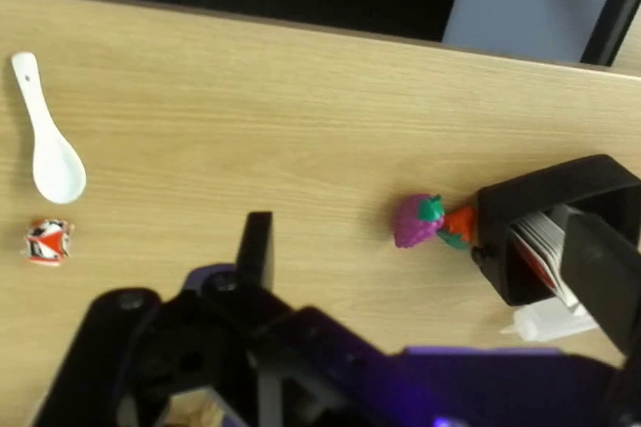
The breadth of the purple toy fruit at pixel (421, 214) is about 56mm.
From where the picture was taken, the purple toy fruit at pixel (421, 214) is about 581mm away.
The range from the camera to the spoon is 496mm.
